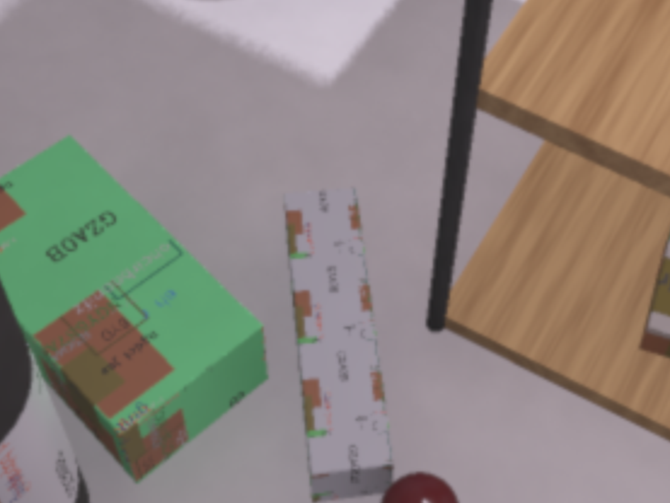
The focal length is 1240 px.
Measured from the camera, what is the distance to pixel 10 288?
0.68m

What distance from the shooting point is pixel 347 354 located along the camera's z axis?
2.245 feet

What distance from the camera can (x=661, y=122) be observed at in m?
0.54

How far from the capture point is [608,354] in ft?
2.33

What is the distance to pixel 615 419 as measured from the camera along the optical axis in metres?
0.70

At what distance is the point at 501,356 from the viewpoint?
0.73 metres

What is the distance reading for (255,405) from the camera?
71.2 centimetres

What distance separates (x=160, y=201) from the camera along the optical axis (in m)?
0.79

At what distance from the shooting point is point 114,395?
646mm
